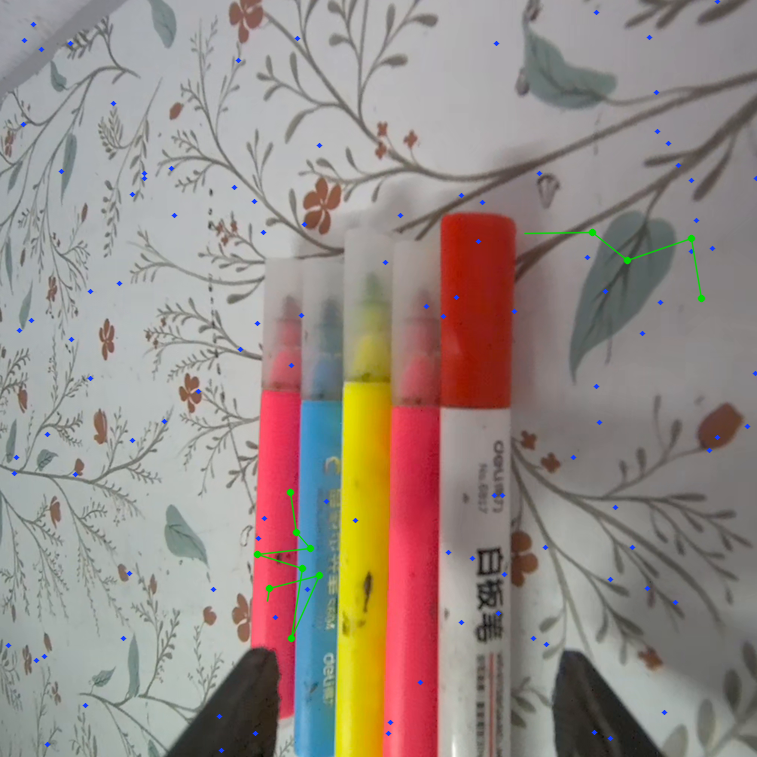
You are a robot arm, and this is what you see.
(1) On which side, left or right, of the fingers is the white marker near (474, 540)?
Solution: Right
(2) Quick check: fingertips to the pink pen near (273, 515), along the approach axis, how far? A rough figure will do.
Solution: About 6 cm
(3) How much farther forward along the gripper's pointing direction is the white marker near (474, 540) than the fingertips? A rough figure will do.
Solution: About 2 cm
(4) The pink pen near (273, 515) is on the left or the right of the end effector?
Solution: Left
